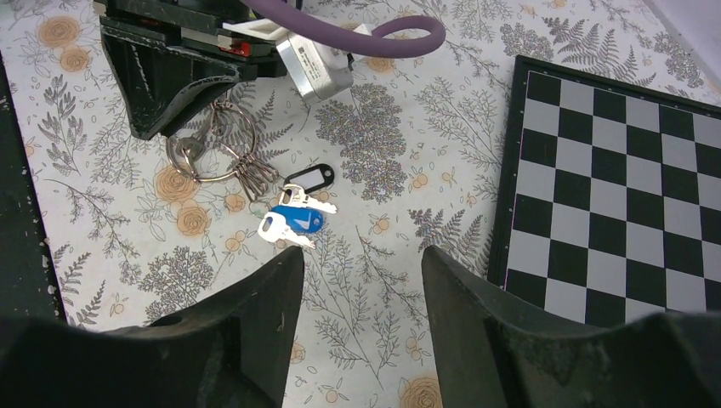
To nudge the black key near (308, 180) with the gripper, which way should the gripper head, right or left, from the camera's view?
left
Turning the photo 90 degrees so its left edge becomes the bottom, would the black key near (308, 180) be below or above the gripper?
below
